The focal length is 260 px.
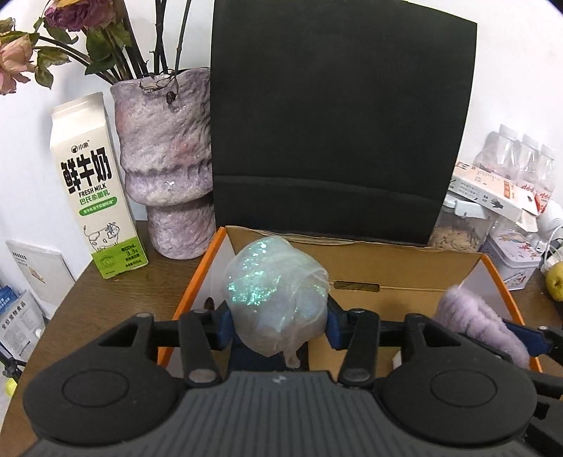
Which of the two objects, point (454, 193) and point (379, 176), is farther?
point (454, 193)

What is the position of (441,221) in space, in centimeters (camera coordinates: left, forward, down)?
(-20.0, 28.2, -1.6)

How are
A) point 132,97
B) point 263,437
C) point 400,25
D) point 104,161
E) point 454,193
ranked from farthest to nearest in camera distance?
point 454,193 → point 104,161 → point 132,97 → point 400,25 → point 263,437

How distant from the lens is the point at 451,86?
173 mm

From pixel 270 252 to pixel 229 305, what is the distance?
0.106 ft

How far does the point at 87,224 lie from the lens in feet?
0.821

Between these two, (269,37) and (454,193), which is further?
(454,193)

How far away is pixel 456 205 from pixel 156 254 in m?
0.393

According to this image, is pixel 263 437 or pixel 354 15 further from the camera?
pixel 354 15

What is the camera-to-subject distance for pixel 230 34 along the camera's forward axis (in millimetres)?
181

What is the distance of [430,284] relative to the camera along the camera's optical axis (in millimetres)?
294

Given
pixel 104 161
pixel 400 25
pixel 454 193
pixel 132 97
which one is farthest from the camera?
pixel 454 193

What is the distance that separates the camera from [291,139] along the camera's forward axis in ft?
0.772

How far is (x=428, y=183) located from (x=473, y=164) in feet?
0.614

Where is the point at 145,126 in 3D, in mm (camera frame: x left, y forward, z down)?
(133, 219, -107)

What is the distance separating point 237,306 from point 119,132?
0.241m

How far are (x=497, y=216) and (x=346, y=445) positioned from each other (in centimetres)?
32.7

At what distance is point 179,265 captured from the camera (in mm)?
330

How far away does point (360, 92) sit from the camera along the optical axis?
201 mm

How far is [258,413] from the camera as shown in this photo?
4.7 centimetres

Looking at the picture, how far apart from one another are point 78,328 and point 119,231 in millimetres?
134

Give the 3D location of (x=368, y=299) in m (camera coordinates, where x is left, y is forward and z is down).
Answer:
(-0.104, 0.293, 0.077)

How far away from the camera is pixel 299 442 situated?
0.039 meters
